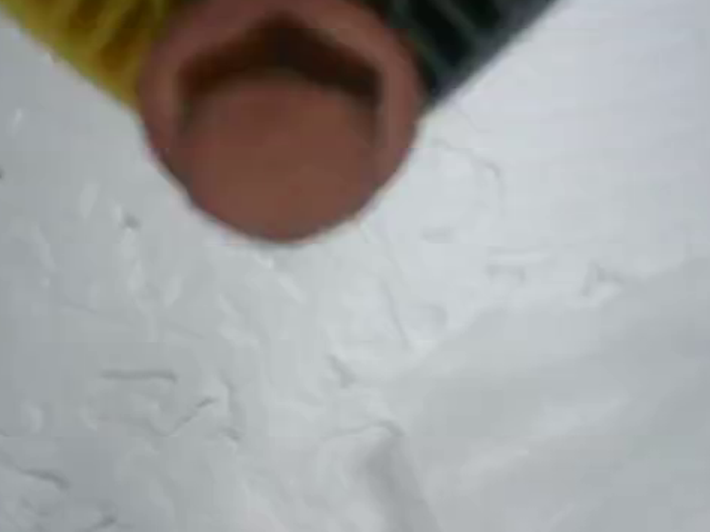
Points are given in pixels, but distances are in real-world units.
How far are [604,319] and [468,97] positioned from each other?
85mm

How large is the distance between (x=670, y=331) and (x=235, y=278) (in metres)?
0.14

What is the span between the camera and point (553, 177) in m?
0.23

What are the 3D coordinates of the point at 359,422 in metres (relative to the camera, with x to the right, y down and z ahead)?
(0.002, 0.055, 0.238)

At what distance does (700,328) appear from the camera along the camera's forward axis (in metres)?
0.23

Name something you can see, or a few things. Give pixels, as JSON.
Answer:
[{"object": "copper bolt", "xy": [280, 112]}]

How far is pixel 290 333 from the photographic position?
23.5 cm

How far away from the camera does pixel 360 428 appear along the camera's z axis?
23.9 cm

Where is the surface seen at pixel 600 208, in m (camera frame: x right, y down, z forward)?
(0.079, -0.018, 0.228)

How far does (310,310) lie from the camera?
234 mm

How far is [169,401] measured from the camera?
0.24 metres

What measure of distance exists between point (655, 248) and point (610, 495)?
0.09 metres

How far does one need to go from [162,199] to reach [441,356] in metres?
0.11

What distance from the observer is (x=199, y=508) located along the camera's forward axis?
0.801 ft

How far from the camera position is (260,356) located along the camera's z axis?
236 mm
